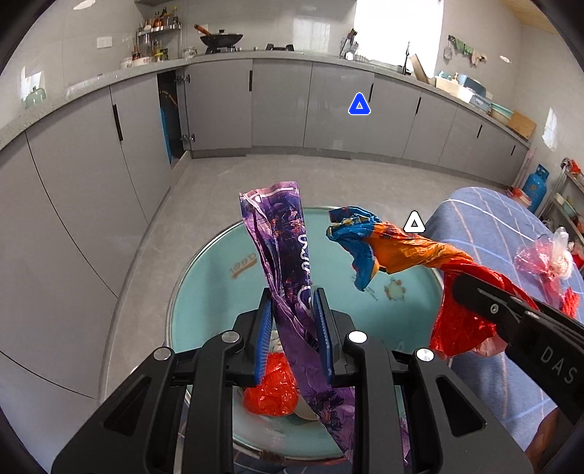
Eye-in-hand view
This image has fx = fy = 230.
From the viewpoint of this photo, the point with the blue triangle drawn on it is one hundred thirty-two centimetres away.
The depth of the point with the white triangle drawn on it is one hundred twenty-three centimetres.
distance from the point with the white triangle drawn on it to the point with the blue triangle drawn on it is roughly ninety centimetres
